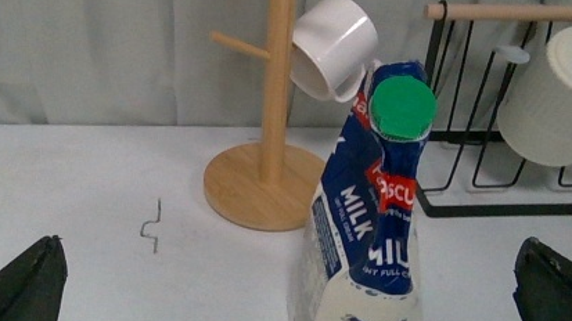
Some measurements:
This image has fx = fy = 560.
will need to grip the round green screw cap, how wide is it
1.2 inches
